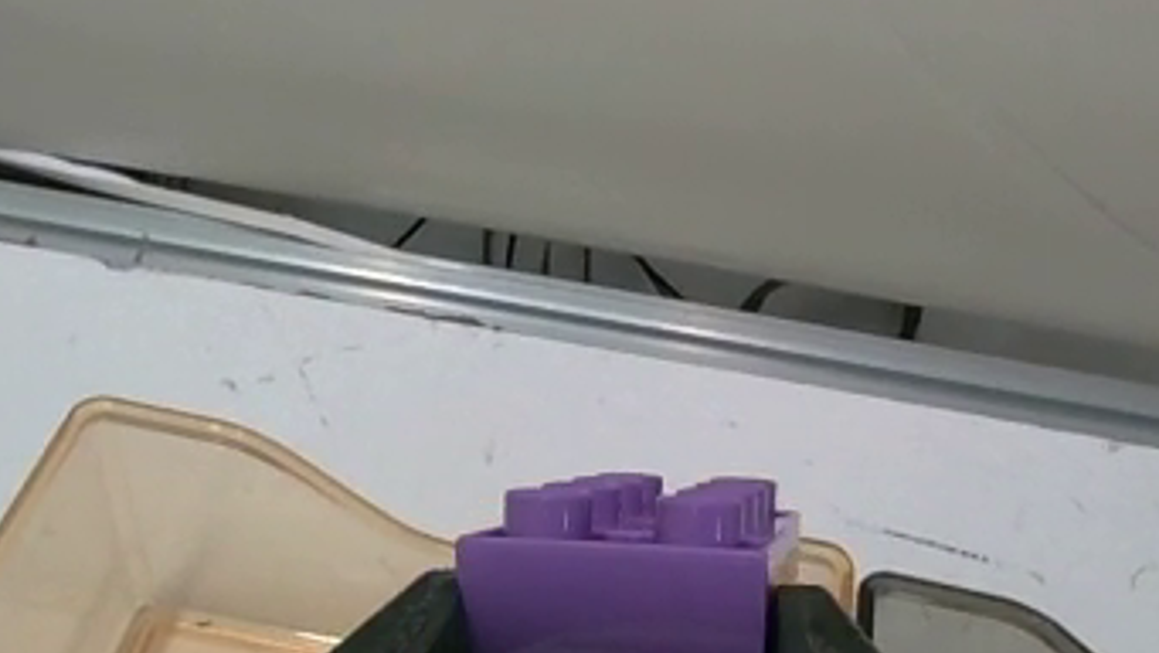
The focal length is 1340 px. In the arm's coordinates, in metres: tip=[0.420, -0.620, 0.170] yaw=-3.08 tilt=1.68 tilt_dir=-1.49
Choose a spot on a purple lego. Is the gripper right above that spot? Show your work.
Purple lego: pixel (620, 586)
Where the gripper would land: (623, 612)
Error right in the image ≈ -0.001 m
Error up in the image ≈ -0.007 m
Image right, in the arm's axes = (cos(yaw), sin(yaw)) = (cos(-3.08), sin(-3.08)) = (-0.998, -0.062)
Image up, in the arm's axes = (-sin(yaw), cos(yaw)) = (0.062, -0.998)
Move = error right × image right + error up × image up = -0.001 × (-0.998, -0.062) + (-0.007) × (0.062, -0.998) = (0.001, 0.007) m
Goal = tip + move = (0.420, -0.620) + (0.001, 0.007) = (0.421, -0.613) m
Length of the move = √(0.001² + 0.007²) = 0.007 m
Lined up (within 0.02 m)? 0.007 < 0.02, so yes
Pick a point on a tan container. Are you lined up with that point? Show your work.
Tan container: pixel (52, 641)
Where the gripper would land: (623, 612)
Error right in the image ≈ -0.103 m
Error up in the image ≈ 0.067 m, after correcting for the viewing angle (in raw pixels, the point is below the landing spot)
Image right, in the arm's axes = (cos(yaw), sin(yaw)) = (cos(-3.08), sin(-3.08)) = (-0.998, -0.062)
Image up, in the arm's axes = (-sin(yaw), cos(yaw)) = (0.062, -0.998)
Move = error right × image right + error up × image up = -0.103 × (-0.998, -0.062) + 0.067 × (0.062, -0.998) = (0.107, -0.060) m
Goal = tip + move = (0.420, -0.620) + (0.107, -0.060) = (0.527, -0.680) m
Length of the move = √(0.107² + (-0.060)²) = 0.123 m
Lined up (within 0.02 m)? 0.123 ≥ 0.02, so no
